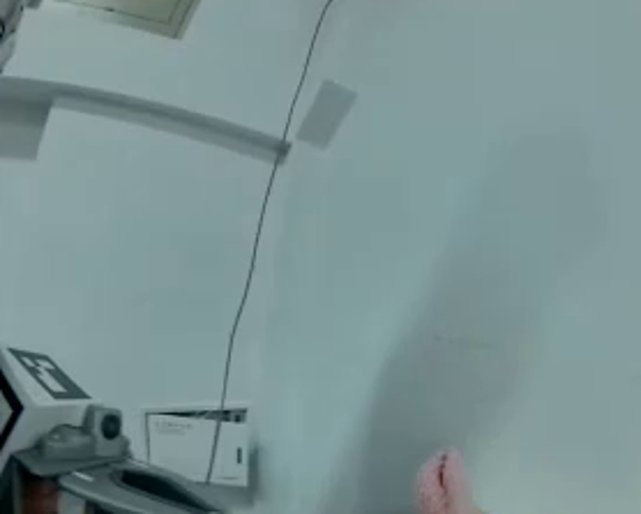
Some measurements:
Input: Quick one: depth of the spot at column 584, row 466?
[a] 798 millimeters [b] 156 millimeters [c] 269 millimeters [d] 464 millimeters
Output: [c]
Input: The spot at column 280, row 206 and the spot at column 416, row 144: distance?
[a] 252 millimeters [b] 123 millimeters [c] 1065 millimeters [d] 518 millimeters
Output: [d]
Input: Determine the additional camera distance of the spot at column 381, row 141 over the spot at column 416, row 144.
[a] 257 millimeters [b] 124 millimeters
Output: [b]
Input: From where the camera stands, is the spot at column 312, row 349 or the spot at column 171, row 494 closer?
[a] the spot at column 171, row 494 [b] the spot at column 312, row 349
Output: [a]
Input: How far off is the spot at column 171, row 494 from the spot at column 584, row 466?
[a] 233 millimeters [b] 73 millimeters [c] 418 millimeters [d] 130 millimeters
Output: [c]
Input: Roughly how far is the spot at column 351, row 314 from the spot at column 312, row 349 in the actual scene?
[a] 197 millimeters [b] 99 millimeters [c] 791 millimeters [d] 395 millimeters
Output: [a]
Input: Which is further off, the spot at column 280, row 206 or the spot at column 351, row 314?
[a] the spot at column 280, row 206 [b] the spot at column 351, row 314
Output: [a]
